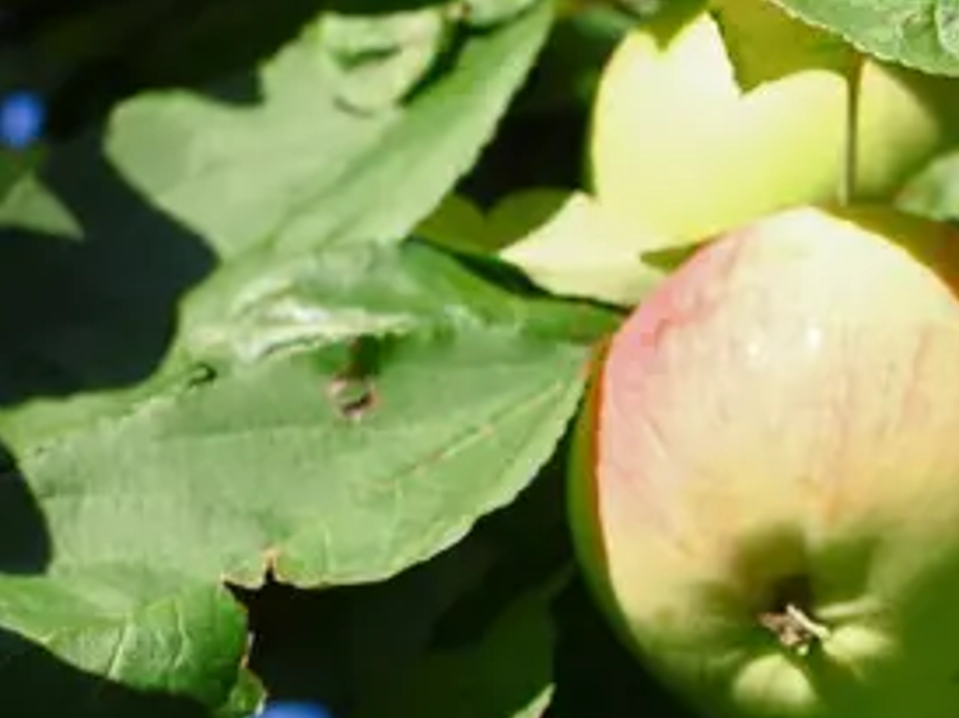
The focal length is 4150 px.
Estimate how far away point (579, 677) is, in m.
0.557
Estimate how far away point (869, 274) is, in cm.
52.2
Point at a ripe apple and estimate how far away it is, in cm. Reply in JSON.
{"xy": [845, 485], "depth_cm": 50.8}
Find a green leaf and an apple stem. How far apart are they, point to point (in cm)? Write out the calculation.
Green leaf: pixel (218, 513), depth ≈ 53.7 cm
Apple stem: pixel (852, 131), depth ≈ 54.2 cm
Offset across the image ≈ 9.6 cm
Depth offset = 54.2 - 53.7 = 0.5 cm
Distance = √(offset across the image² + depth offset²) = √(9.6² + 0.5²) = 9.6 cm
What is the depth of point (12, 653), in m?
0.518
